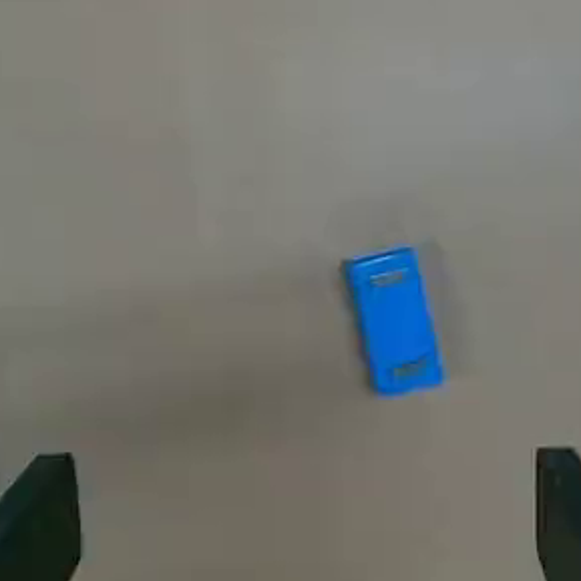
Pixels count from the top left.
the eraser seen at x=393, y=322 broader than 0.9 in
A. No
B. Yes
B

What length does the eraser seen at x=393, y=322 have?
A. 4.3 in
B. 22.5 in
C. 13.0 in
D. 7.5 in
A

